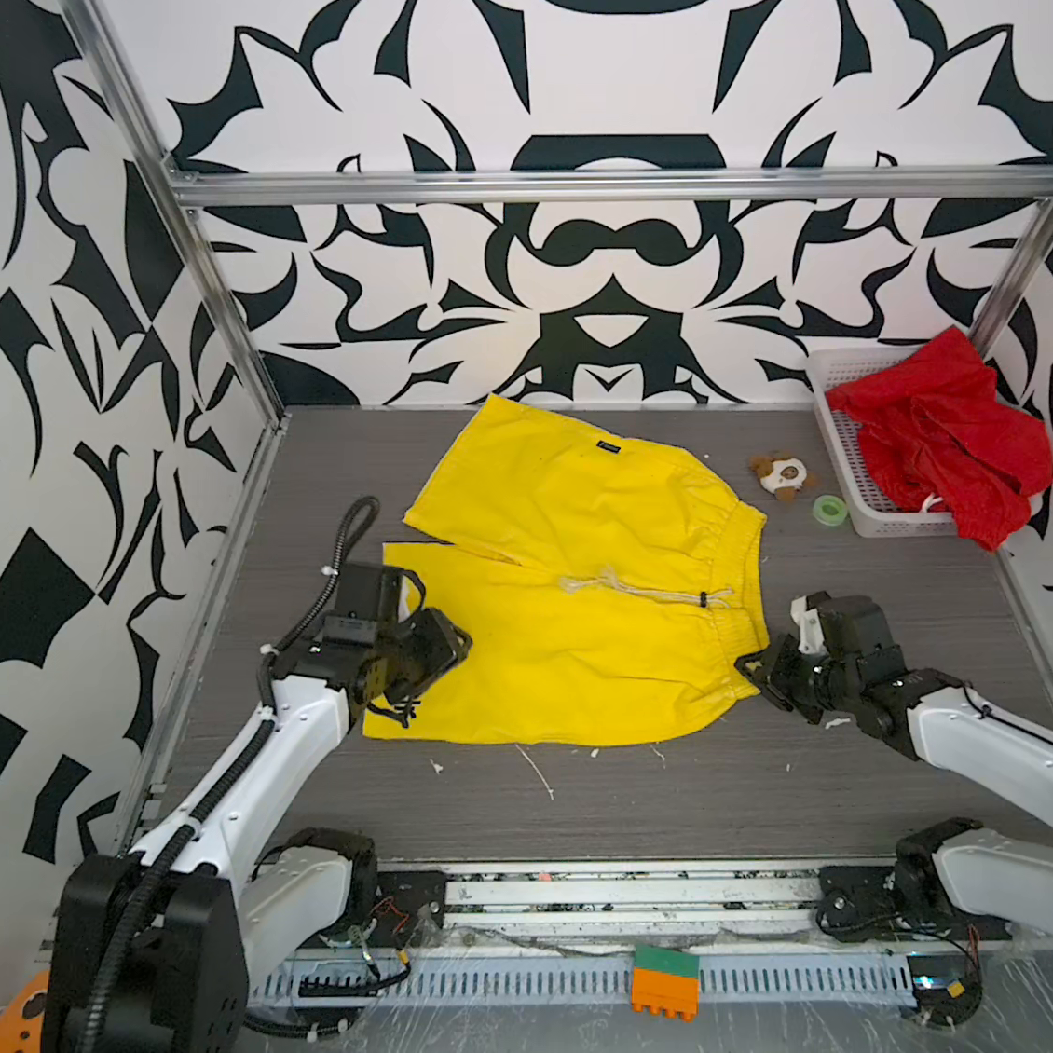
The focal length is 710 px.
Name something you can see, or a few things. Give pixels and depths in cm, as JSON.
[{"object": "green tape roll", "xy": [831, 510], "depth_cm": 109.8}, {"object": "orange green toy block", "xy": [663, 981], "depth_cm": 71.3}, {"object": "white plastic basket", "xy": [835, 367], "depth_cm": 119.9}, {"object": "green circuit board", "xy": [946, 984], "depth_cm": 72.1}, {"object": "red shorts", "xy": [935, 424], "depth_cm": 106.8}, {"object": "brown white plush toy", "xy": [783, 477], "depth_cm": 110.9}]
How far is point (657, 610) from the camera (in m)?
0.95
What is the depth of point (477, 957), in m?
0.72
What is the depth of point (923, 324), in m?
1.17
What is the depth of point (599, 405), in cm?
127.6
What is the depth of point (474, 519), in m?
1.07
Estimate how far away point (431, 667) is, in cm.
76.3
